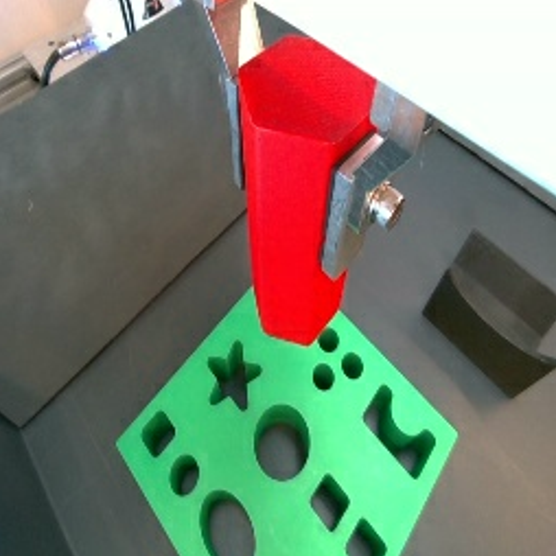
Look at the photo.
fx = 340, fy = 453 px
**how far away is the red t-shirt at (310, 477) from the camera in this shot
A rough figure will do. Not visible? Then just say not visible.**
not visible

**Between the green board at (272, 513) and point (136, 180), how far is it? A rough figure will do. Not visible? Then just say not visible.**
12in

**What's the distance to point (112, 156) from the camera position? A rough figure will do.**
15in

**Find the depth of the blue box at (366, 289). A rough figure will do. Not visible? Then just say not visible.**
not visible

